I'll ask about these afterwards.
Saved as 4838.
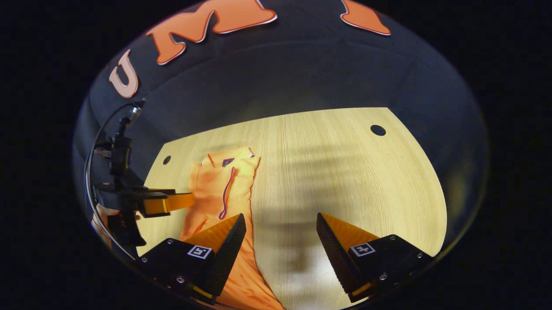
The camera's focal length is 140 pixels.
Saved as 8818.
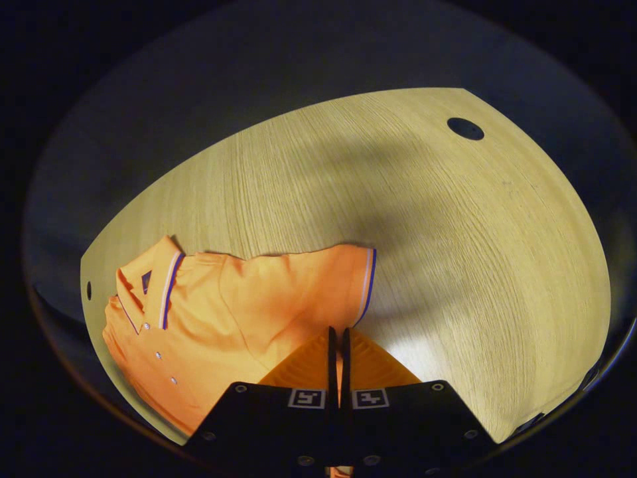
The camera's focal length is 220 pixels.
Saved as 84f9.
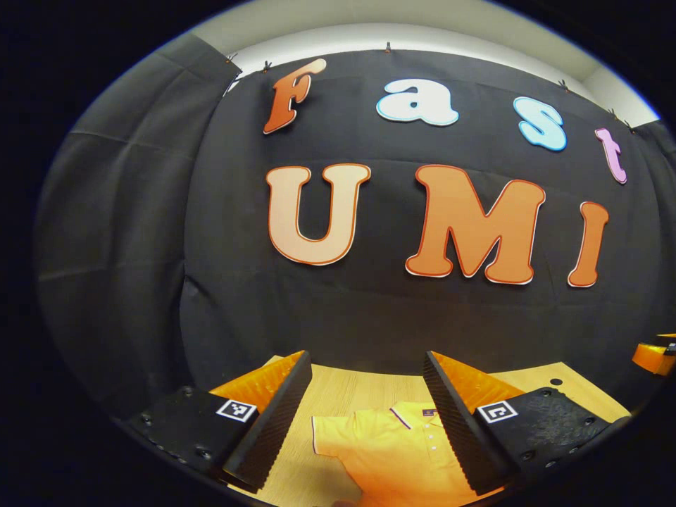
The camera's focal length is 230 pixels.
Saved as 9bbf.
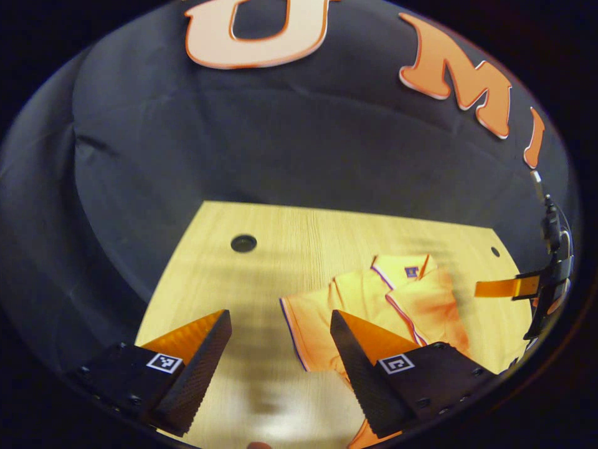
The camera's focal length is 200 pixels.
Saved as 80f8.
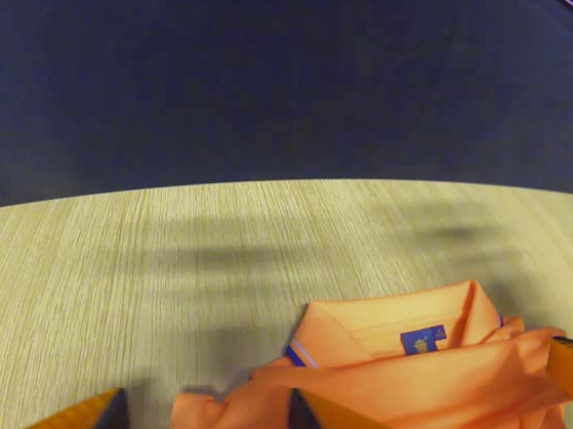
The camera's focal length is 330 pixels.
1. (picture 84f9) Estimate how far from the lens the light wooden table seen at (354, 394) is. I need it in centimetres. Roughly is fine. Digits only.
51
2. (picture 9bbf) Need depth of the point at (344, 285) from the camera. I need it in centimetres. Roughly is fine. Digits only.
35
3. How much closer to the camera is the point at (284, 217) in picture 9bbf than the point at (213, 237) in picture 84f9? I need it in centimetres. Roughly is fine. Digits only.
19
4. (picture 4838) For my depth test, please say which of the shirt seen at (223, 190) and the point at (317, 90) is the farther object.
point at (317, 90)
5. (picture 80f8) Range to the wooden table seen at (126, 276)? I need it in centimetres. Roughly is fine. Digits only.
25
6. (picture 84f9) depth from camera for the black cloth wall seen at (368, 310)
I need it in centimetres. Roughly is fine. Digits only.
63
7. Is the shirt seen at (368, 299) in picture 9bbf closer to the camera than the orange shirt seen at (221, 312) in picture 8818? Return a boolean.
False
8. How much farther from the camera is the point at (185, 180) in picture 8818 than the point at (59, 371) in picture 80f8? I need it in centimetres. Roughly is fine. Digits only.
10
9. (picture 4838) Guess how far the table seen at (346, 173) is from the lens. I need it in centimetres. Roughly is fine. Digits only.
31
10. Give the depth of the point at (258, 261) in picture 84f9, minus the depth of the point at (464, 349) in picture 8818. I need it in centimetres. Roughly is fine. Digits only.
61
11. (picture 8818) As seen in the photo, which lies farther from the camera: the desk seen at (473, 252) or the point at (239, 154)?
point at (239, 154)
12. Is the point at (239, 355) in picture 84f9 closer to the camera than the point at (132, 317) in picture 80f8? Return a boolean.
False
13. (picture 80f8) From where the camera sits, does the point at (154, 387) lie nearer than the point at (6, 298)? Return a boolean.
True
